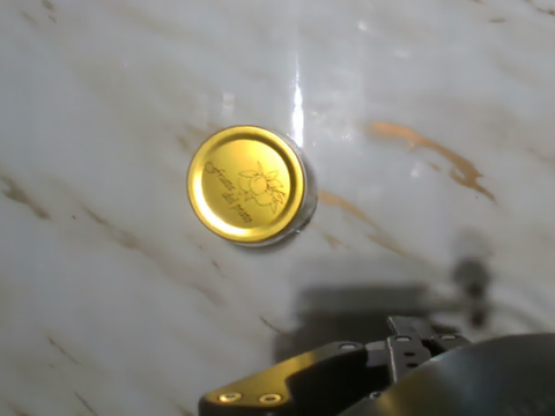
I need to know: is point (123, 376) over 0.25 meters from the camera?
yes

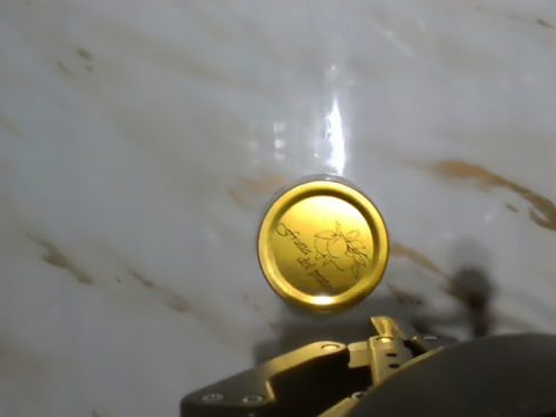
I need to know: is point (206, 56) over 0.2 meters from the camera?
yes

